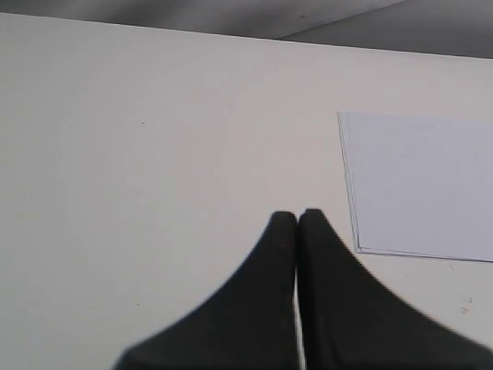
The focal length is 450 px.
What distance along the pointing axis separates the jaws from the paper at column 470, row 190?

27.8 cm from the fingertips.

Operator check: the paper at column 470, row 190 left or right of TCP?

Right, I think.

